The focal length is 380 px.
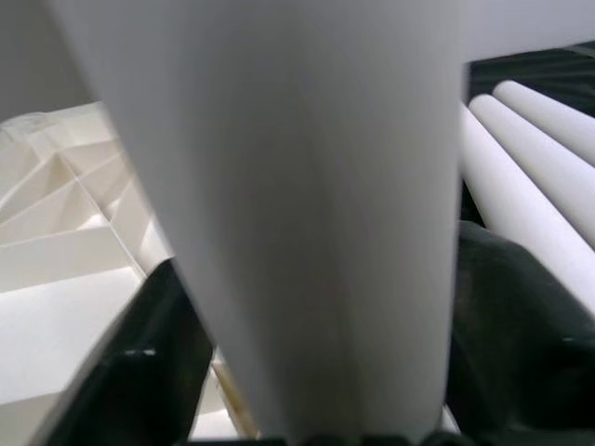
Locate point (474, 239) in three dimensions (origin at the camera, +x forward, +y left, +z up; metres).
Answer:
(0.072, -0.034, -0.004)

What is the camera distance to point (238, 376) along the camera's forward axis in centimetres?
7.1

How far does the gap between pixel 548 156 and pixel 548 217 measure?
0.214 ft

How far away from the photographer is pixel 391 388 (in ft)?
0.202

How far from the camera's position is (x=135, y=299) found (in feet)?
0.226

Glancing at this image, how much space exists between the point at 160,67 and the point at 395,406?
0.208ft

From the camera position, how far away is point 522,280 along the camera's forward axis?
6.2 centimetres

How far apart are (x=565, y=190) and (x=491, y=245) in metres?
0.197

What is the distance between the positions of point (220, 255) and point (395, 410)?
40 mm

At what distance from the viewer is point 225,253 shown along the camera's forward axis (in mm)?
60

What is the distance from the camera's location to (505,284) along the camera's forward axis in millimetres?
63

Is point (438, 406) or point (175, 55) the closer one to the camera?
point (175, 55)

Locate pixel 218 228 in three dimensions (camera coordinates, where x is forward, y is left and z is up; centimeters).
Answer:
(5.8, 1.2, -0.2)

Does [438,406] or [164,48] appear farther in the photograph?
[438,406]

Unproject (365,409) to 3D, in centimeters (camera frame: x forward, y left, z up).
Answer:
(6.3, -1.1, -3.2)

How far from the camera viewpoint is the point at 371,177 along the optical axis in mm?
51

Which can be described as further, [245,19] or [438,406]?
[438,406]

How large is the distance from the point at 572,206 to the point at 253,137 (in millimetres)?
228

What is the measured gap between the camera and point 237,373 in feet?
0.231

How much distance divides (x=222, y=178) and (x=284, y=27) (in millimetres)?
21

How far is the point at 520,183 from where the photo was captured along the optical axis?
242 mm
